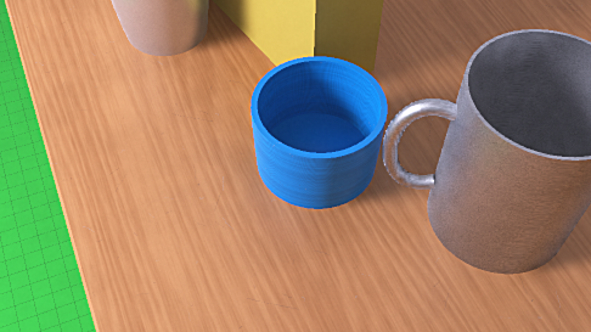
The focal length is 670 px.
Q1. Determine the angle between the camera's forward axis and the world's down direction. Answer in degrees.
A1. 37 deg

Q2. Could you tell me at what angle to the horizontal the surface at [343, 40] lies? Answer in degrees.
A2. 90 deg

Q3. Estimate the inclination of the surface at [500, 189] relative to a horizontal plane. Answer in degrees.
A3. 90 deg

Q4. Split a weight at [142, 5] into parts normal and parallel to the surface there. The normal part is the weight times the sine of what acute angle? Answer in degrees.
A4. 3 deg

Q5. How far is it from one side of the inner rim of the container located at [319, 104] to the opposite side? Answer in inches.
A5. 3 inches

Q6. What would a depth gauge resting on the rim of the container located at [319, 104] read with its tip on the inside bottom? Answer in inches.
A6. 2 inches

